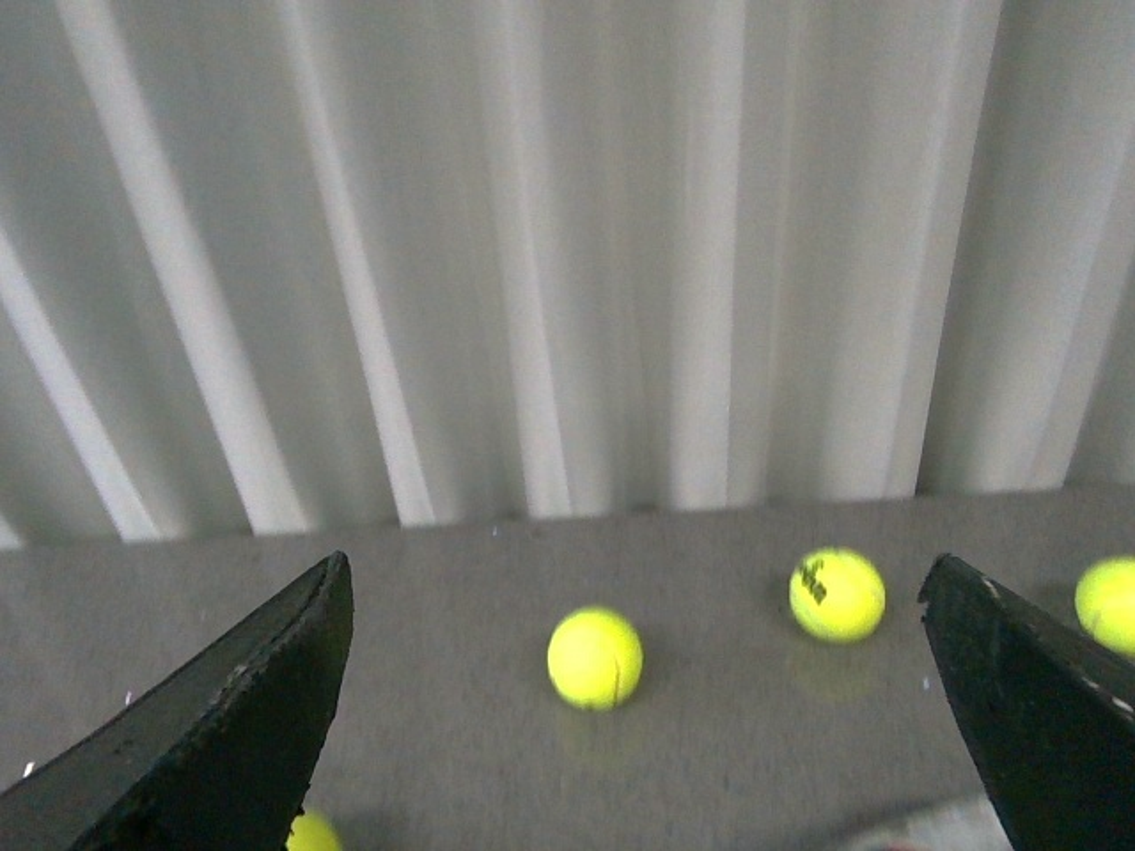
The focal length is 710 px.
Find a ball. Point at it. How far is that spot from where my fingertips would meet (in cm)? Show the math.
Where the fingertips would meet: at (628, 584), depth: about 10.2 cm
Ball: at (593, 648), depth: about 47.5 cm
Forward = object depth - fingertip depth = 47.5 - 10.2 = 37.3 cm
Right of the fingertips: about 0.9 cm
Down from the fingertips: about 12.1 cm
Straight-line distance = sqrt(forward^2 + right^2 + down^2) = sqrt(37.3^2 + 0.9^2 + 12.1^2) = 39.2 cm
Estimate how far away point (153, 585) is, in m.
0.678
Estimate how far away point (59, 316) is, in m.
0.576
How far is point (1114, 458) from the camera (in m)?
0.675
